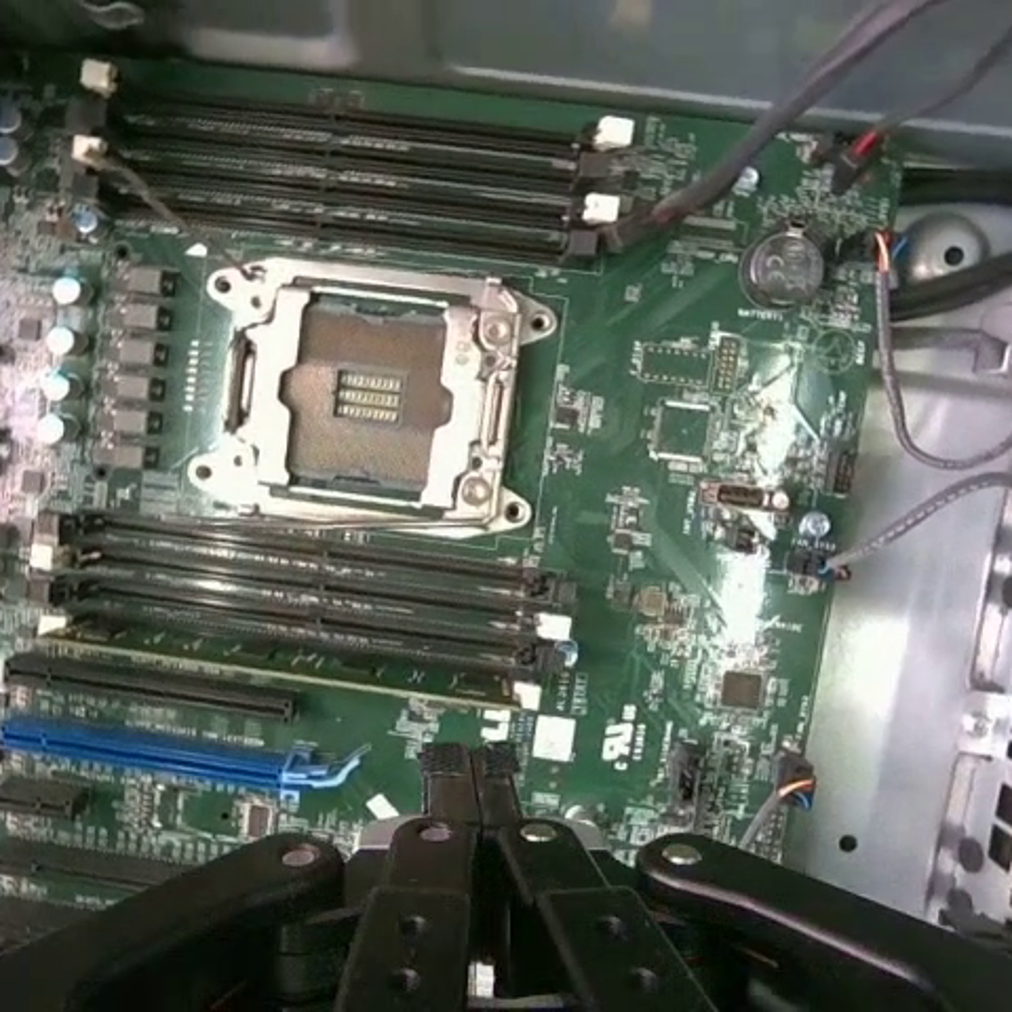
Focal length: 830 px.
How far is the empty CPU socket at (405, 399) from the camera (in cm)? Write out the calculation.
Physical span ≈ 8.3 cm
Opposite edges: (229, 381), (510, 410)
Span in the image = √((510 − 229)² + (410 − 381)²) = 282 px
Depth = focal length × physical span / span in the image = 830 × 8.3 / 282 = 24.4 cm
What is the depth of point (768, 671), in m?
0.25
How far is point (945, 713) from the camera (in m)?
0.26
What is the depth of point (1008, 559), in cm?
25.5
